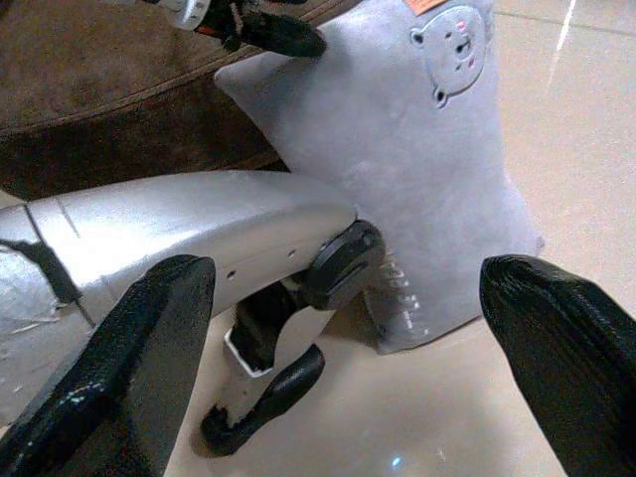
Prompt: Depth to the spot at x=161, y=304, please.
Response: About 2.9 in.

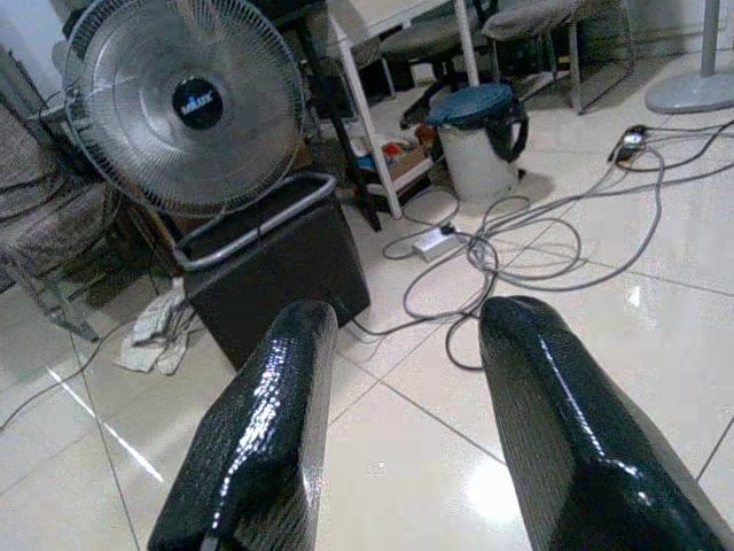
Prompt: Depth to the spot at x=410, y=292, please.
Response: About 46.4 in.

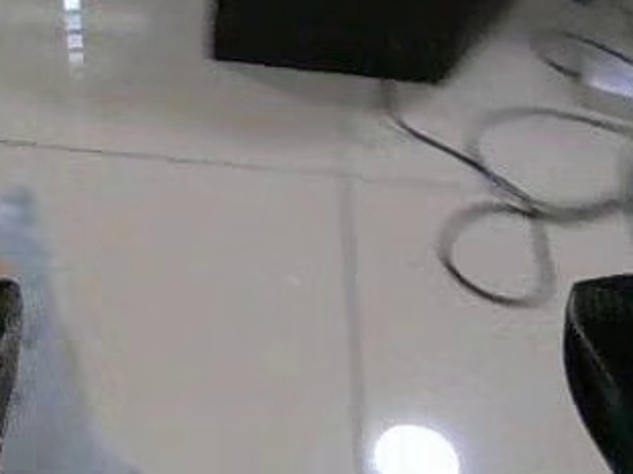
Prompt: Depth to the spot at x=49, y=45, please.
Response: About 47.5 in.

